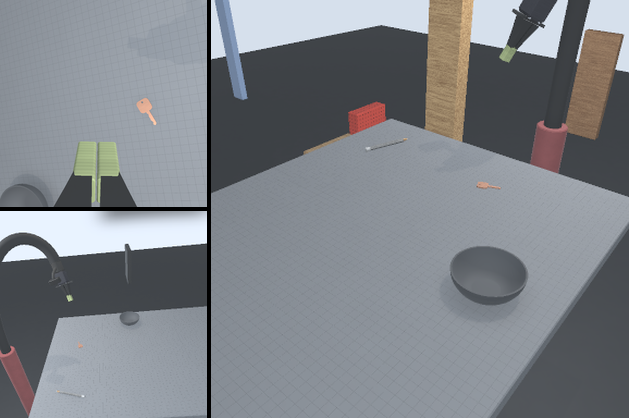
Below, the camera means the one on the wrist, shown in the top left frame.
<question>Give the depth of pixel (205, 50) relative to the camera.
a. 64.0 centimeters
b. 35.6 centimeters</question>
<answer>b. 35.6 centimeters</answer>
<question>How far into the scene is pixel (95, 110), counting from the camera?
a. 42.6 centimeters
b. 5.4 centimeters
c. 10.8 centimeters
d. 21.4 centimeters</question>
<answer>a. 42.6 centimeters</answer>
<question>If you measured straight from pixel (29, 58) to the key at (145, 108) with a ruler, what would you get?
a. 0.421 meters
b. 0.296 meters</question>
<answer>b. 0.296 meters</answer>
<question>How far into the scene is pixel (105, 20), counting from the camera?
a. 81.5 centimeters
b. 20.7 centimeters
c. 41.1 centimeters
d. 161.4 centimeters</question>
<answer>c. 41.1 centimeters</answer>
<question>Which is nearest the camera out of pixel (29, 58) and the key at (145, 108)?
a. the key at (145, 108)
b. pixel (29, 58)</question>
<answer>a. the key at (145, 108)</answer>
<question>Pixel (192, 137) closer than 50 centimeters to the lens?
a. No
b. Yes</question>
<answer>b. Yes</answer>
